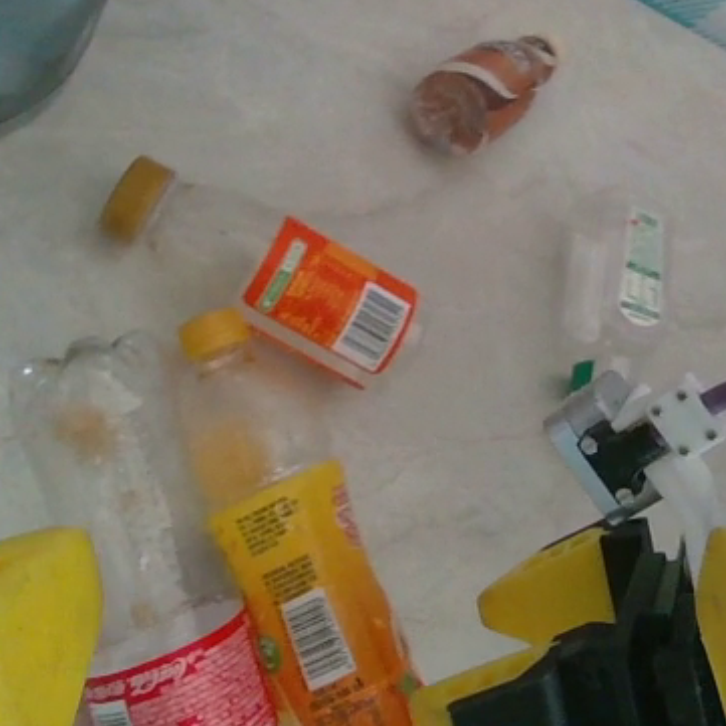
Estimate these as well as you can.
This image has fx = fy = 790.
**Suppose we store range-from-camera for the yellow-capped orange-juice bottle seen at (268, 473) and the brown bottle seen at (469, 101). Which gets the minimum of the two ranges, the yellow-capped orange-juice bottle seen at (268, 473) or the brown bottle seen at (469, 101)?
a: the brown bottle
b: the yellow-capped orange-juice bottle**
b

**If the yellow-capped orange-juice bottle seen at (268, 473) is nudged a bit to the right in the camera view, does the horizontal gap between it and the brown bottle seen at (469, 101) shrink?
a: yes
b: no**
a

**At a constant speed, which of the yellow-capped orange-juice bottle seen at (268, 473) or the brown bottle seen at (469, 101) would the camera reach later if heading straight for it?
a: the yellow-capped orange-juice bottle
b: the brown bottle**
b

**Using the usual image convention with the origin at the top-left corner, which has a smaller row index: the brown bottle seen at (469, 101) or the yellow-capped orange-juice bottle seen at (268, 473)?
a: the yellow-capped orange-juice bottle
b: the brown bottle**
b

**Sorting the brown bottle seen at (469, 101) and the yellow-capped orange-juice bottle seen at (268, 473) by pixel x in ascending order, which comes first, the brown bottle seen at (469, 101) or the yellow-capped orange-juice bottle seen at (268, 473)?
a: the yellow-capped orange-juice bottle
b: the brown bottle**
a

